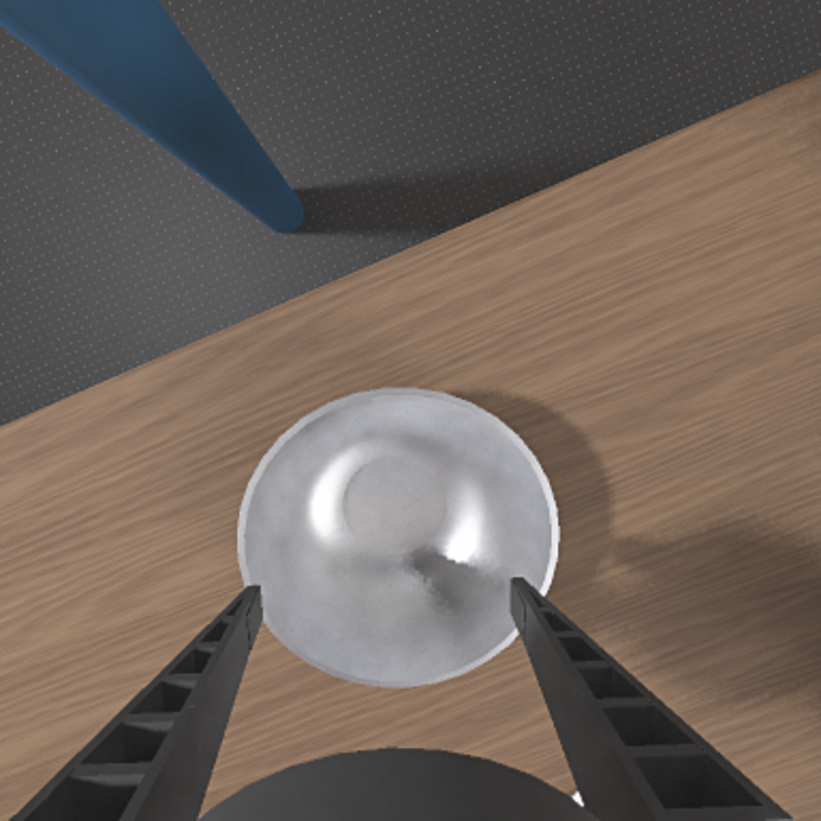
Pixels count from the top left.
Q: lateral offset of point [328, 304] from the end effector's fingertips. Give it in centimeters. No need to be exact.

The side-to-side move that centers the gripper on point [328, 304] is 3 cm left.

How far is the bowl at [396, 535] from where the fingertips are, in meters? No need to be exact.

The bowl at [396, 535] sits 0.07 m from the gripper's fingertips.

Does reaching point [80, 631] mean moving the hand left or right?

Point [80, 631] lies to the gripper's left.

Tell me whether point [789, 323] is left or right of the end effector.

To bring the tool in line with point [789, 323], nudge it right.

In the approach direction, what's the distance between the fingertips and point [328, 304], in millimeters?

The along-axis distance from the fingertips to point [328, 304] works out to 79 mm.

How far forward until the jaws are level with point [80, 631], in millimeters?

Point [80, 631] lies ahead of the gripper tips, along the gripper axis, by 76 mm.

